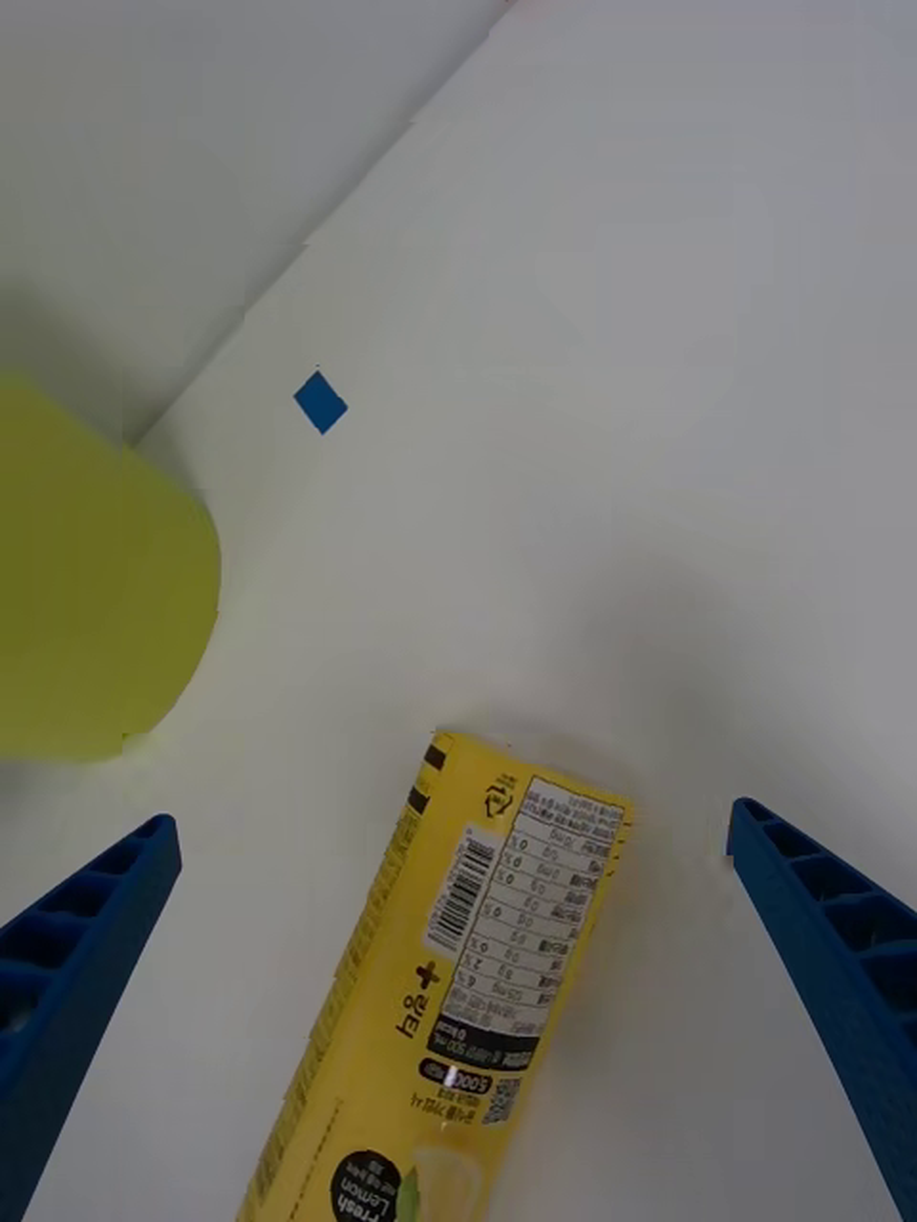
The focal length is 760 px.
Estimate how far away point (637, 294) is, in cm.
30.1
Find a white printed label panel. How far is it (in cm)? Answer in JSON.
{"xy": [533, 888], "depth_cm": 19.0}
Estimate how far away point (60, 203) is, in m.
0.359
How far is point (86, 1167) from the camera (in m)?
0.300
